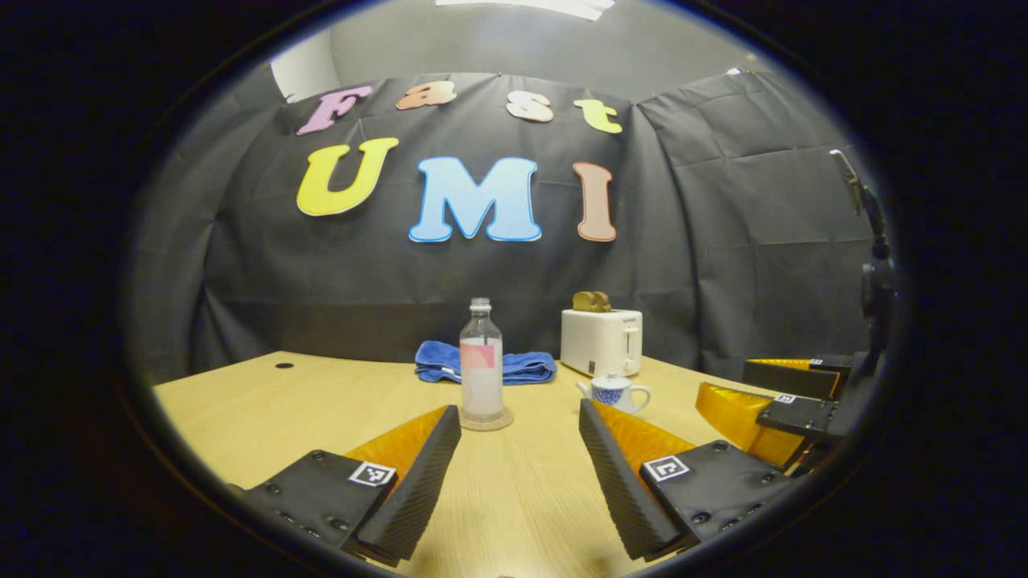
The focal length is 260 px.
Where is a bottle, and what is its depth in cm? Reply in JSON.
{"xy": [479, 335], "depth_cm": 35.2}
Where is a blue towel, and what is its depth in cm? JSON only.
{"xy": [530, 368], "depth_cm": 54.9}
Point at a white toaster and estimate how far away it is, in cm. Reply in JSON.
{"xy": [601, 335], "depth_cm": 53.4}
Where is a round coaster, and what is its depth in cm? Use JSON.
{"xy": [479, 426], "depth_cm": 33.2}
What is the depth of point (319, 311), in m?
0.615
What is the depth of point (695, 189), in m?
0.690
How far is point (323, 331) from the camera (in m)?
0.616
